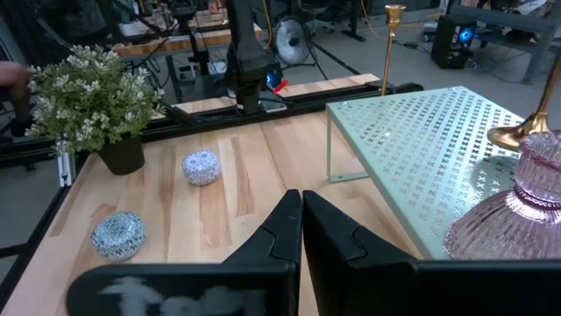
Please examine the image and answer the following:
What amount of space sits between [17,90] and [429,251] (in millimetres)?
2928

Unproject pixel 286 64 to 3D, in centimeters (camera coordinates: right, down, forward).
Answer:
(8.3, -109.9, 342.7)

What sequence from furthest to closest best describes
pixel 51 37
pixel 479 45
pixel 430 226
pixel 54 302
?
1. pixel 479 45
2. pixel 51 37
3. pixel 54 302
4. pixel 430 226

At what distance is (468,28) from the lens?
2.890 meters

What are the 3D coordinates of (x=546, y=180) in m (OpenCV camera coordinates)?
(0.140, 0.013, 0.148)

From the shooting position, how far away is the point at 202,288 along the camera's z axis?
3.4 centimetres

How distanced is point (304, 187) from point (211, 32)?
1.384 m

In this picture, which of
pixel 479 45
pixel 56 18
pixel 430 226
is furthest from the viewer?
pixel 479 45

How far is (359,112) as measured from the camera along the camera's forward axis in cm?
38.5

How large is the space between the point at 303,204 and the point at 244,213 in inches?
13.95

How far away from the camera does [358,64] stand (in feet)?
11.400

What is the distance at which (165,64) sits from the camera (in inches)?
107.92

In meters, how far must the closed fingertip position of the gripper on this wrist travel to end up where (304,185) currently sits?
0.372

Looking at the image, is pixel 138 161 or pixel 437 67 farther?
pixel 437 67

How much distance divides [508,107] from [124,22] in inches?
112.71

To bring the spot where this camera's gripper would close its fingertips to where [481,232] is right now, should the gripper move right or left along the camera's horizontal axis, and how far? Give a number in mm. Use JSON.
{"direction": "right", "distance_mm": 121}

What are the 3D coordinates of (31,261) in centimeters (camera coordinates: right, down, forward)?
(-33.9, 14.4, 38.7)

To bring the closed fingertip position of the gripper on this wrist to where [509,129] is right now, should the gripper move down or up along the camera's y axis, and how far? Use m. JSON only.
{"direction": "up", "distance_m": 0.048}

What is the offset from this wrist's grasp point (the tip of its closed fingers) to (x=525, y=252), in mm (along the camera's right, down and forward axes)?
(132, 37, 54)

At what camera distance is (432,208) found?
0.237 meters

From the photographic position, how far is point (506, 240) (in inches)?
6.67

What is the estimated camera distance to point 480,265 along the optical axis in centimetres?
3.6

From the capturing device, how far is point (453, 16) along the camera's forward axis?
9.866ft

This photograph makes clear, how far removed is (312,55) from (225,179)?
3.516 metres

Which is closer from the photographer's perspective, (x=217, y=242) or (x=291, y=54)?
(x=217, y=242)

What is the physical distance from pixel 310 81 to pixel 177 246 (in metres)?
2.892

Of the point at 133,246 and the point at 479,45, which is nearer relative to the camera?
the point at 133,246
